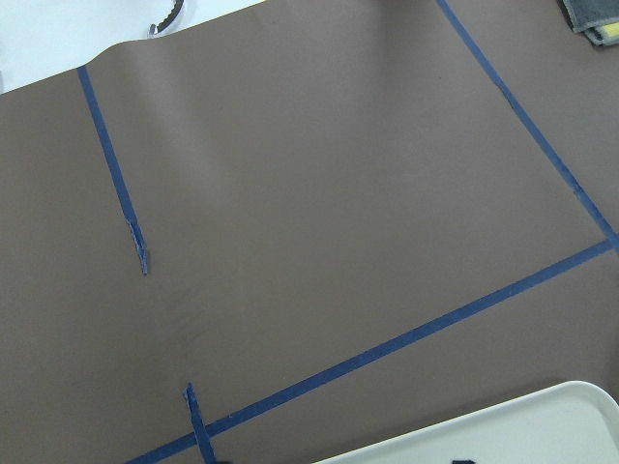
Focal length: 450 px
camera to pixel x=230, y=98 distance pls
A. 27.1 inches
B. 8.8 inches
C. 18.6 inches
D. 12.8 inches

C

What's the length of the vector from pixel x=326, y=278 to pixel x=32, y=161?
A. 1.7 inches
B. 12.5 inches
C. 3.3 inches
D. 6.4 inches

B

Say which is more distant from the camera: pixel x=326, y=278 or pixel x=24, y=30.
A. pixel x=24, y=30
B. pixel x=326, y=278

A

